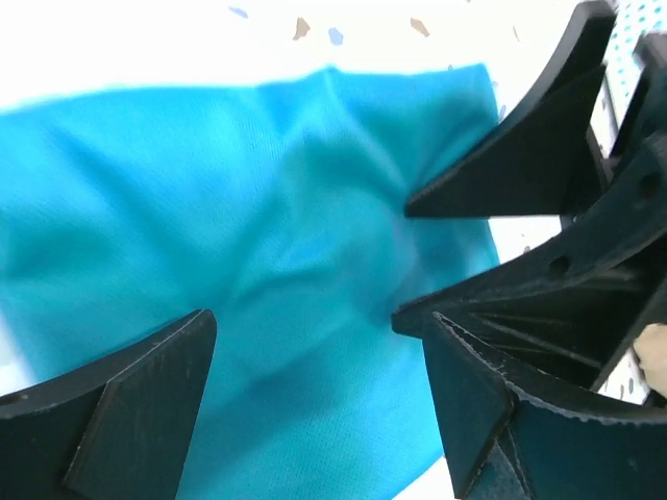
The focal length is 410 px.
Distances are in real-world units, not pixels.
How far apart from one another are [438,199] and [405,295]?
0.179 ft

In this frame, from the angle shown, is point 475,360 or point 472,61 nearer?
point 475,360

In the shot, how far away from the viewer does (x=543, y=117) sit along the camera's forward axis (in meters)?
0.178

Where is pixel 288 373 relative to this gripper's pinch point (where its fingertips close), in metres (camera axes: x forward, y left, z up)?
(0.026, 0.014, -0.027)

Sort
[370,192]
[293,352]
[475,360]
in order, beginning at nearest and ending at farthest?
[475,360]
[293,352]
[370,192]

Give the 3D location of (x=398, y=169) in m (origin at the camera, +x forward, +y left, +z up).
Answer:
(0.211, -0.030, 0.044)

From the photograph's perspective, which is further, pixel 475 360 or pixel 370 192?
pixel 370 192

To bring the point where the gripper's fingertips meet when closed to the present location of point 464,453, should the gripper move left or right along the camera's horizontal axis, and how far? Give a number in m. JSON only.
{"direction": "right", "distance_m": 0.039}

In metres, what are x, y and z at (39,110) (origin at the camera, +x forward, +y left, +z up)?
(0.131, 0.098, 0.047)

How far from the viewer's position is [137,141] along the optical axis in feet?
0.468

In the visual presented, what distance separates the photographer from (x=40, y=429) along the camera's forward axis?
60 millimetres

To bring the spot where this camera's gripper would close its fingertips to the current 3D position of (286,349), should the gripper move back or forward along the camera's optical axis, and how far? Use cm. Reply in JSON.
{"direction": "forward", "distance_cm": 2.5}

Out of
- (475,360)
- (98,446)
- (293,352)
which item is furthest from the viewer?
(293,352)

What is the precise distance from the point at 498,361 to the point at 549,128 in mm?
132

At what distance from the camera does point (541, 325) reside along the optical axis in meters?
0.144

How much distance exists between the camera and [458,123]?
0.217m

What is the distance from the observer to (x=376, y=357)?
0.197 metres

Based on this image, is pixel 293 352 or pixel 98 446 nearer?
pixel 98 446

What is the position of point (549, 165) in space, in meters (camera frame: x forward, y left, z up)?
(0.194, -0.101, 0.042)

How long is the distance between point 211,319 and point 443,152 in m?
0.150

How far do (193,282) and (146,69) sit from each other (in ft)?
0.314

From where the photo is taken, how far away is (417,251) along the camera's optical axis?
0.229m

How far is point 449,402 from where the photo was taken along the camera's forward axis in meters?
0.114

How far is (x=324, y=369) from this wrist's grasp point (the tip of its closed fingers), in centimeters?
4.4

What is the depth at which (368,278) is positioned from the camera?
20.0 centimetres

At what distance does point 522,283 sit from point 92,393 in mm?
119

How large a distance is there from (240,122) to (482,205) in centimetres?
13.1
